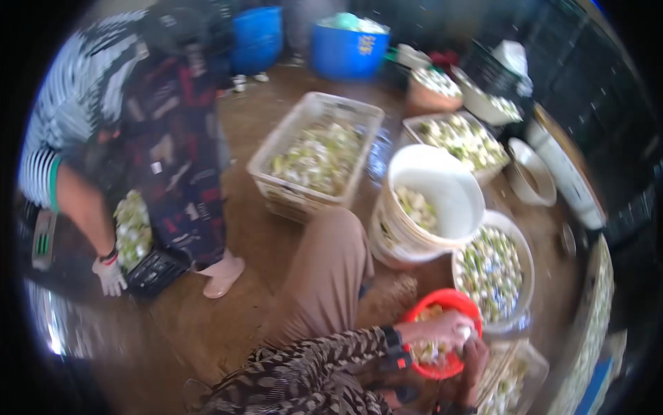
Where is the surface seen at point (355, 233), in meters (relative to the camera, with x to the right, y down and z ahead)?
(0.046, 0.049, 0.405)

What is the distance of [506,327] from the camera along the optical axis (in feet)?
1.817

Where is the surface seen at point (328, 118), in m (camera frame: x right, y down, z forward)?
(-0.019, -0.425, 0.959)

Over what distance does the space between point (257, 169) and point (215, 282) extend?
45.1 centimetres

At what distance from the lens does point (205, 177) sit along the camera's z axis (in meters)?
0.386

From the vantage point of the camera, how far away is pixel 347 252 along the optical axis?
387 millimetres

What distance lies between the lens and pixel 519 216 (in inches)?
40.03

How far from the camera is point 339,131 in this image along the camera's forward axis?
0.840 meters

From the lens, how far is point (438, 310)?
60.6cm

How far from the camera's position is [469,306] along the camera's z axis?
50.9 cm

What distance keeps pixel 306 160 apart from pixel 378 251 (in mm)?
428

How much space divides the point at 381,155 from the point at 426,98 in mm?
402

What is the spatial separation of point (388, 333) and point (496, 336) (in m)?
0.645

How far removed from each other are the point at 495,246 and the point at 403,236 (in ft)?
1.982

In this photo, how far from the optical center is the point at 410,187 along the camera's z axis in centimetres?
79.2

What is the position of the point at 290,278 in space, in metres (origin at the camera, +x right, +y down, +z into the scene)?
(-0.085, 0.143, 0.413)

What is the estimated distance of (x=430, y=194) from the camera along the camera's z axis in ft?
2.486

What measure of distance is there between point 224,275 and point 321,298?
0.503 metres
